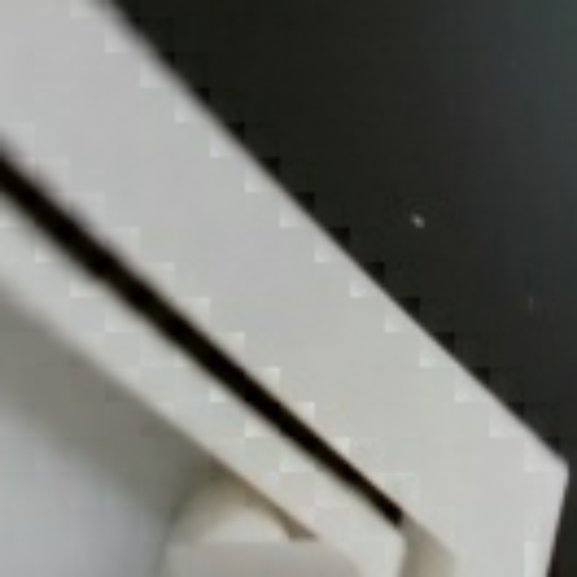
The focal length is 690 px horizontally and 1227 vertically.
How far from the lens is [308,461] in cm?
13.5

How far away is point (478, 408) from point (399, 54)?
0.06 m

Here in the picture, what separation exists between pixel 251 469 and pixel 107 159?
4.2 cm

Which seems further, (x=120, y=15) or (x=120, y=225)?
(x=120, y=15)

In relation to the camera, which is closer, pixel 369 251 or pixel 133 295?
pixel 133 295

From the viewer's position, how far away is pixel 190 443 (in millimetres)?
152

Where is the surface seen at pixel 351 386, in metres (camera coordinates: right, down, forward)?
(0.012, 0.011, 0.134)

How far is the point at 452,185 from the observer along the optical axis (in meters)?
0.17

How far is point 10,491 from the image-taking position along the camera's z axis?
5.71 inches

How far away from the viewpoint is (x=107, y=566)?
0.15 m

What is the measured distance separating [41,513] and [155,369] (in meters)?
0.04

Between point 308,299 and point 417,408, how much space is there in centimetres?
2.6

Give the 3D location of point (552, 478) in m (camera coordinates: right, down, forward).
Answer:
(0.055, 0.022, 0.145)

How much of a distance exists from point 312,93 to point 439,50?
0.03m

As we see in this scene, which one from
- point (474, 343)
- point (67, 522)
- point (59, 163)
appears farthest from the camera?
point (474, 343)

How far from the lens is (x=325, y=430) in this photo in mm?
134

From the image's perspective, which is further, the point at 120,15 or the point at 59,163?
the point at 120,15

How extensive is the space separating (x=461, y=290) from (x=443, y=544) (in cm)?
4.5

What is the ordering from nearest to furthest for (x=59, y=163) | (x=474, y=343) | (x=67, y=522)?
(x=59, y=163) < (x=67, y=522) < (x=474, y=343)

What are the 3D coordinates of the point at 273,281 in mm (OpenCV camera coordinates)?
(-3, -1, 131)

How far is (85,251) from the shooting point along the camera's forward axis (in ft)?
0.45

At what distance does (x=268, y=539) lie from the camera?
0.14 meters

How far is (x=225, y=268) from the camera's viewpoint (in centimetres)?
12.9
